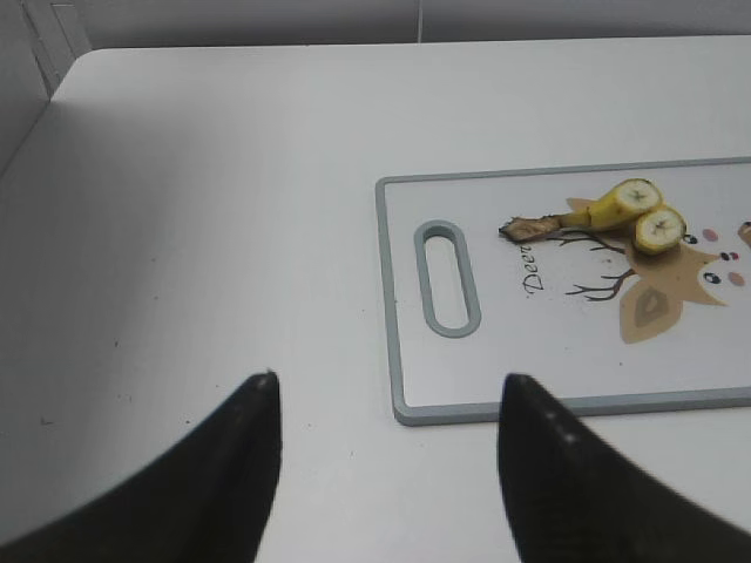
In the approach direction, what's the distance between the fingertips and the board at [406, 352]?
244 millimeters forward.
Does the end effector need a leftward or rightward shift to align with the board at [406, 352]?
Right, as far as I can tell.
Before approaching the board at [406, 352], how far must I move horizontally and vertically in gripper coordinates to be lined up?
Shift 15 millimeters right and 121 millimeters down.
